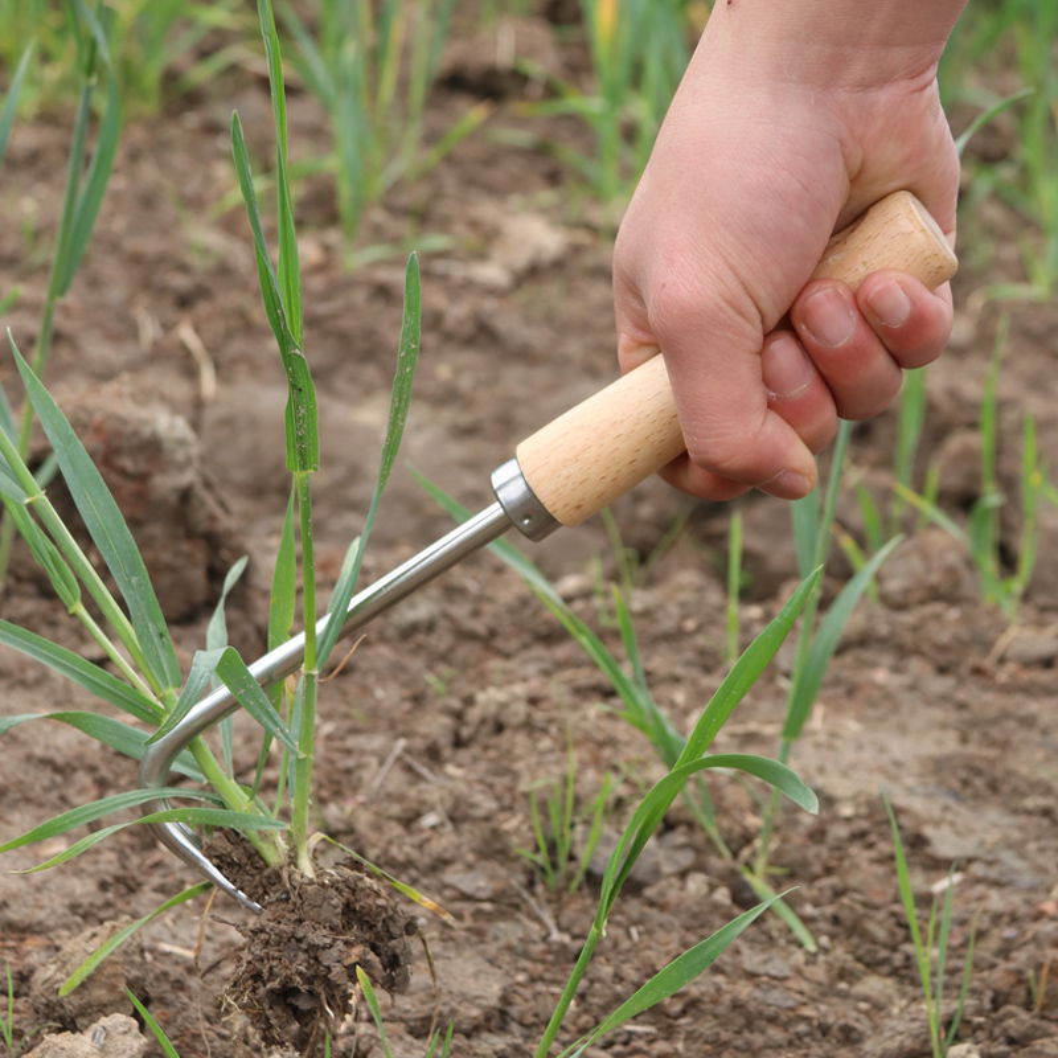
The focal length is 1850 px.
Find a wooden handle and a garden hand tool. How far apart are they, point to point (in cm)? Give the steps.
Wooden handle: pixel (644, 393), depth ≈ 50.2 cm
Garden hand tool: pixel (562, 483), depth ≈ 49.1 cm
Offset across the image ≈ 3.3 cm
Depth offset = 50.2 - 49.1 = 1.1 cm
Total distance = sqrt(offset across the image^2 + depth offset^2) = sqrt(3.3^2 + 1.1^2) = 3.5 cm
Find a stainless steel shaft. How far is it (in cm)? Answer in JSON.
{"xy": [290, 661], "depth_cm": 48.7}
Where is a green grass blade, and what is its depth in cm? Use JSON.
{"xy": [388, 452], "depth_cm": 46.0}
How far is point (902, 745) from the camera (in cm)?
66.7
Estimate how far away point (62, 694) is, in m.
0.634
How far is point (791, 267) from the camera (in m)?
0.499
